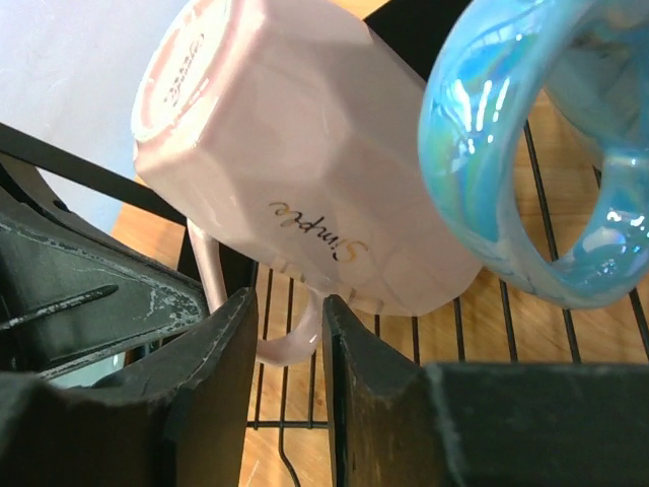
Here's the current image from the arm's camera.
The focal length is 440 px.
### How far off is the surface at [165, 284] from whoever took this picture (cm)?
16 centimetres

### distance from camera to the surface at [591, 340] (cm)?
15 centimetres

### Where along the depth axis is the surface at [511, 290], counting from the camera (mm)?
173 millimetres

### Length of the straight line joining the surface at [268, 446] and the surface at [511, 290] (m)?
0.15 metres

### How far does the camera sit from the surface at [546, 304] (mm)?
163 millimetres

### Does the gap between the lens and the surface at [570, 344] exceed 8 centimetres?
Yes

